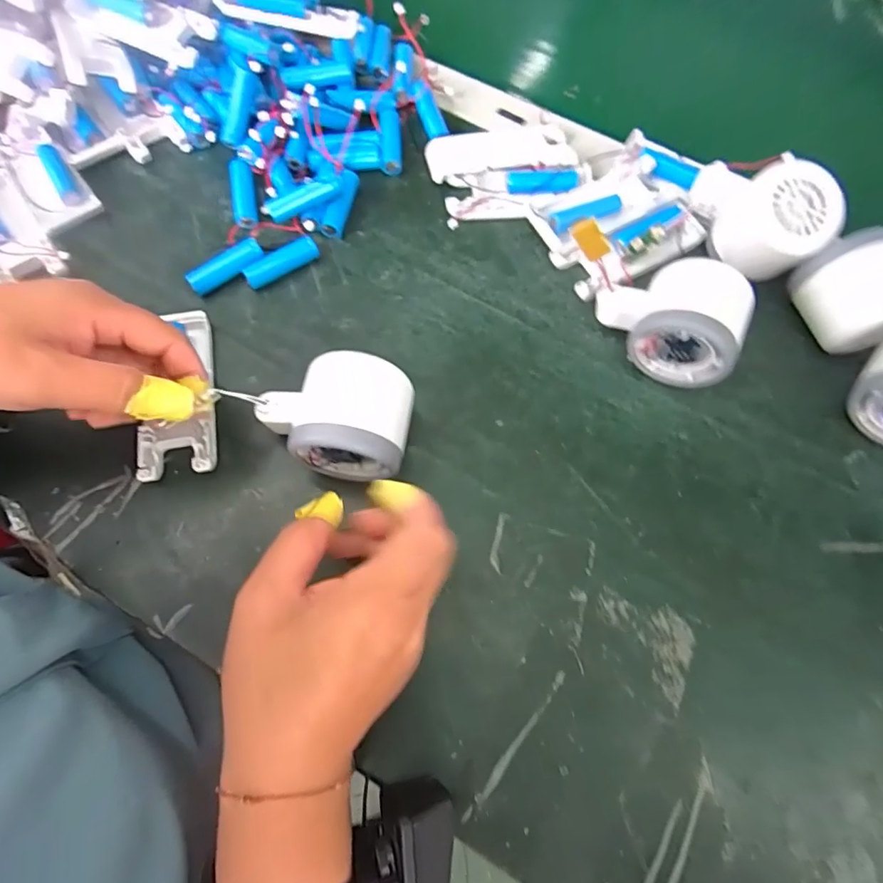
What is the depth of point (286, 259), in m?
0.338
